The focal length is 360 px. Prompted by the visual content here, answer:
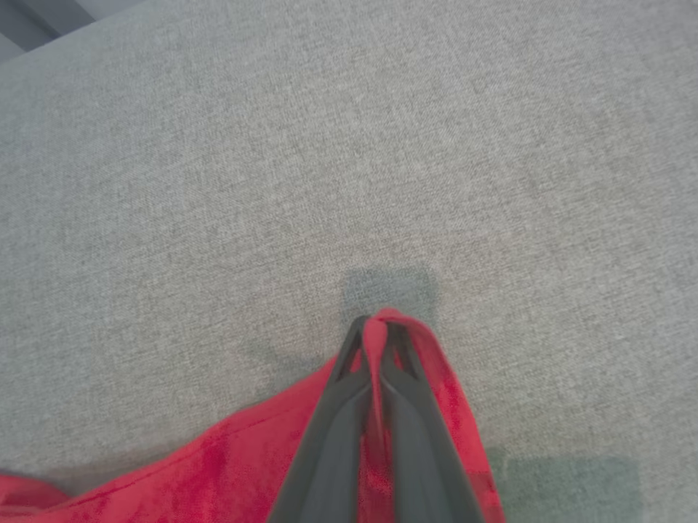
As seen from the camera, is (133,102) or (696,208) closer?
(696,208)

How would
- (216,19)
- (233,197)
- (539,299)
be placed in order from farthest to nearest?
(216,19) → (233,197) → (539,299)

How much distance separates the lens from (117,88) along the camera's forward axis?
162 mm

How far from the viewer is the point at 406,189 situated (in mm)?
131

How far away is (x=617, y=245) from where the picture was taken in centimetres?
11.9

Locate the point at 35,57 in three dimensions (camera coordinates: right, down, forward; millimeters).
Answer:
(-150, -98, 179)

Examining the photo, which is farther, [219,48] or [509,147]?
[219,48]

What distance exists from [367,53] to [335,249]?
0.08 m

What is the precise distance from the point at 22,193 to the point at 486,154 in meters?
0.19

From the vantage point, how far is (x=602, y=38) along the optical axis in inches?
5.33

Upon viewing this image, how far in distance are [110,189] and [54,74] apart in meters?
0.07

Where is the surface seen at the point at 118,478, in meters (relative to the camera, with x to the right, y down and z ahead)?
(-0.080, 0.075, 0.120)

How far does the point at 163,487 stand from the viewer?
11.6 centimetres

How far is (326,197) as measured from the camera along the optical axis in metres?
0.14

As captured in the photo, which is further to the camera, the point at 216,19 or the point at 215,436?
the point at 216,19

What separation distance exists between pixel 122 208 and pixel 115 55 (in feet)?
0.25

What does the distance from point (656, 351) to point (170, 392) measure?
0.557ft

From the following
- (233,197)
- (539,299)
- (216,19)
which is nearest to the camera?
(539,299)

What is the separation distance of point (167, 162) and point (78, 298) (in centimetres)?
6.2

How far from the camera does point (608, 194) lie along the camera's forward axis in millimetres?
122

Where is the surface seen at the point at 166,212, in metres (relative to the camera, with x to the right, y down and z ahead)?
(-0.070, -0.019, 0.143)

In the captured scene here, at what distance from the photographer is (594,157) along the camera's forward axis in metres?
0.13

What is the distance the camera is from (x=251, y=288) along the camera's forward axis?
0.430 ft
